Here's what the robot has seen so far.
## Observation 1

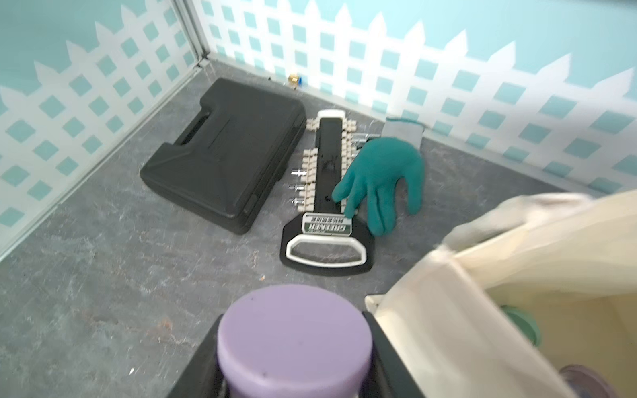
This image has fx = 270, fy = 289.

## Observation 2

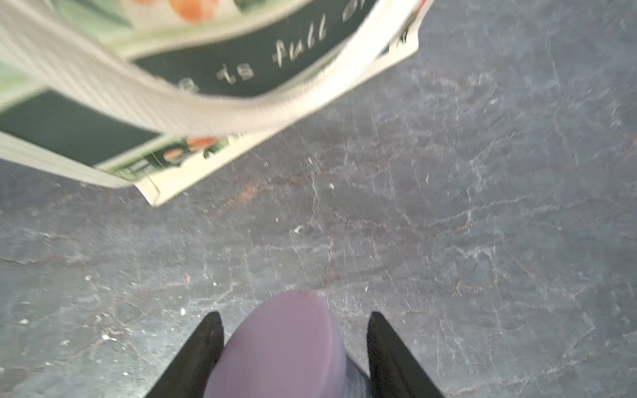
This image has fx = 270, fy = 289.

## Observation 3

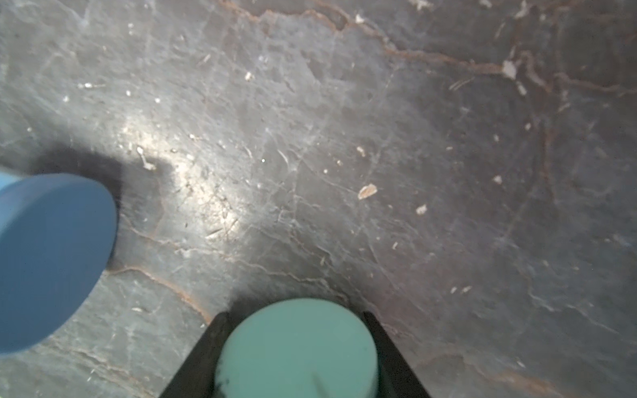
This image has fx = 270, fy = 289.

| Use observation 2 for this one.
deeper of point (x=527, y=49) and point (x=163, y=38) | point (x=527, y=49) |
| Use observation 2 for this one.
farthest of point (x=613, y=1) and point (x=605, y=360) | point (x=613, y=1) |
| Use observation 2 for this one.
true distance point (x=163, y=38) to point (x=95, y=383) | 9.8 inches |
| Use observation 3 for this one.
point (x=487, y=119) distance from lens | 3.4 inches |
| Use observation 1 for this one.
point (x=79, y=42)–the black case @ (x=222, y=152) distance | 13.8 inches |
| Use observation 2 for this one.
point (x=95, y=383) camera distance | 8.2 inches |
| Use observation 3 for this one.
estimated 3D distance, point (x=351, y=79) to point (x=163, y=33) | 2.4 inches |
